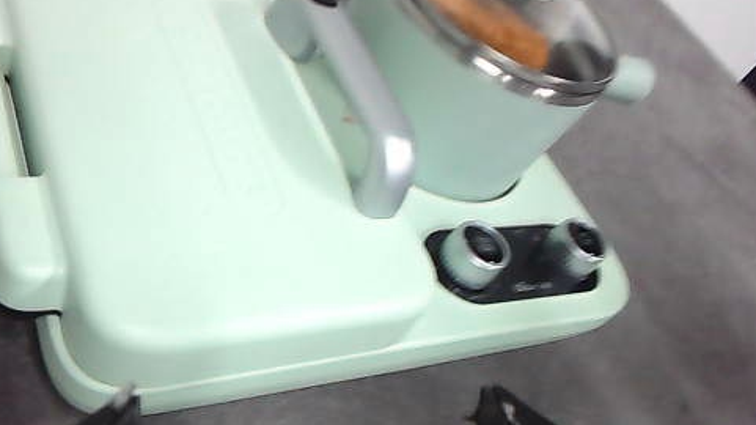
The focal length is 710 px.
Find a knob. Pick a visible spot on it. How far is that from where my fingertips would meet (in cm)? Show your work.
Where the fingertips would meet: at (319, 413), depth ≈ 12.3 cm
Knob: at (475, 249), depth ≈ 37.4 cm
Ahead = object depth − fingertip depth = 37.4 − 12.3 = 25.1 cm
Right of the fingertips ≈ 8.4 cm
Down from the fingertips ≈ -2.6 cm
Total distance = √(ahead² + right² + down²) = √(25.1² + 8.4² + (-2.6)²) = 26.6 cm
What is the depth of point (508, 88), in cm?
36.4
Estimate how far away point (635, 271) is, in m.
0.57
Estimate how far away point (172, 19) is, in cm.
37.2
